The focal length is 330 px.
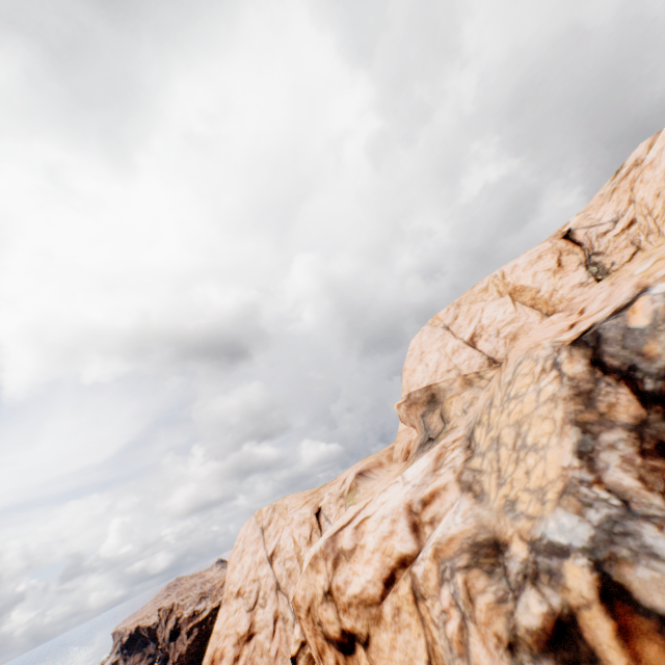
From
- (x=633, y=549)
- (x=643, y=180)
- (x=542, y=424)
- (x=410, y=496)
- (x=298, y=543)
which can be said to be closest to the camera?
(x=633, y=549)

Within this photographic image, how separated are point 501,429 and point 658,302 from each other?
6.39m

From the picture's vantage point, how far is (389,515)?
48.5 ft

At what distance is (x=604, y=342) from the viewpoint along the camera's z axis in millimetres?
10836

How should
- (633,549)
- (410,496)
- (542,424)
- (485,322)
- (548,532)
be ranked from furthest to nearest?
(485,322) > (410,496) > (542,424) > (548,532) > (633,549)

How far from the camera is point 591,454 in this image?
9.45 metres

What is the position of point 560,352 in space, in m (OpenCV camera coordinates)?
(8.01, 0.71, 11.67)

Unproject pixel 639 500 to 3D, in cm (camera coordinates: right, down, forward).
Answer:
(754, 412, 816)

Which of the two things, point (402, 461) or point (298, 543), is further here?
point (298, 543)

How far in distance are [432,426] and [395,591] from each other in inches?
807

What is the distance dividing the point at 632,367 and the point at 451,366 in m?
26.5

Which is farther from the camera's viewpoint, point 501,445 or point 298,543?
point 298,543

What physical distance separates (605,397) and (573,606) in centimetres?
570

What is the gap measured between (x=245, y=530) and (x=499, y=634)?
167 ft

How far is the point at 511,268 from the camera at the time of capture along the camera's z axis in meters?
31.1

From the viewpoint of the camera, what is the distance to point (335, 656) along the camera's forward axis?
15109 mm

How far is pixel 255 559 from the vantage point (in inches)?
1821

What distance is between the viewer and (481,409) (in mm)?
15461

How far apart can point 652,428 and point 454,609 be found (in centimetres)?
810

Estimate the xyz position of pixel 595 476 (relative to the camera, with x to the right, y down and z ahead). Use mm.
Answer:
(7198, 3933, 9086)

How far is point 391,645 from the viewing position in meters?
12.7

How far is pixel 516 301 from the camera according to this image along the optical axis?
31172mm

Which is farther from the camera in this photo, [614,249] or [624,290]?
[614,249]
